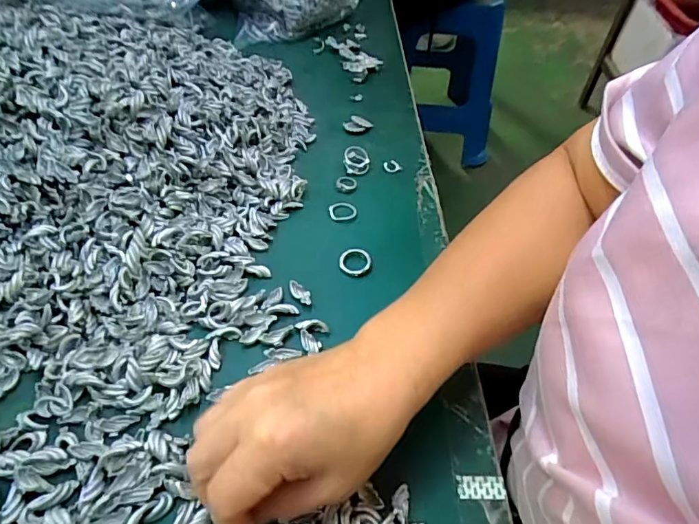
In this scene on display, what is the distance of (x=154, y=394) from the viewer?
31.7 cm

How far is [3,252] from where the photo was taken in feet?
1.16

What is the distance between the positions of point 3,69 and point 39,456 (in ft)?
1.03

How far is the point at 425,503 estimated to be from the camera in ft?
0.93

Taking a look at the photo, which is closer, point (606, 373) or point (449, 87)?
point (606, 373)

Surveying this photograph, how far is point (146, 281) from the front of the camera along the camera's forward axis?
14.25 inches

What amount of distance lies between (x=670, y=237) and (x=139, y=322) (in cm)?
31.0

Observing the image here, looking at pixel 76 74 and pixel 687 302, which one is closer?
pixel 687 302

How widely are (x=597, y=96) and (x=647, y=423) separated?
1.66 meters

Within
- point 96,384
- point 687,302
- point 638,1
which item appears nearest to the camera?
point 687,302

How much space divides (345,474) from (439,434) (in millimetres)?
93

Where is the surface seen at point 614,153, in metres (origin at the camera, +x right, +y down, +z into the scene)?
(0.133, -0.055, 0.249)

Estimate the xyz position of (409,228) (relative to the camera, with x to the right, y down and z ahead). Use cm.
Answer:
(5.1, -2.9, 42.6)

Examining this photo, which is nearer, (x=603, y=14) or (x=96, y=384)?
(x=96, y=384)

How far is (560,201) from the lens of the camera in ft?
0.95

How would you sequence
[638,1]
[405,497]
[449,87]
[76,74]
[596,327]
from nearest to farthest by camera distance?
[596,327] → [405,497] → [76,74] → [638,1] → [449,87]

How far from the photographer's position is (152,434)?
0.979 feet

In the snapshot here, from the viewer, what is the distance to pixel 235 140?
44.6 cm

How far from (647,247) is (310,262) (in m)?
0.25

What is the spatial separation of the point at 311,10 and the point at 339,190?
0.29 meters

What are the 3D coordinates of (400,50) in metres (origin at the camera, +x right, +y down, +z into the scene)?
(0.063, -0.264, 0.619)

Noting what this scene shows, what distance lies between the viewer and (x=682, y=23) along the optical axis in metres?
1.26

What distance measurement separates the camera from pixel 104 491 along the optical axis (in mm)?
278
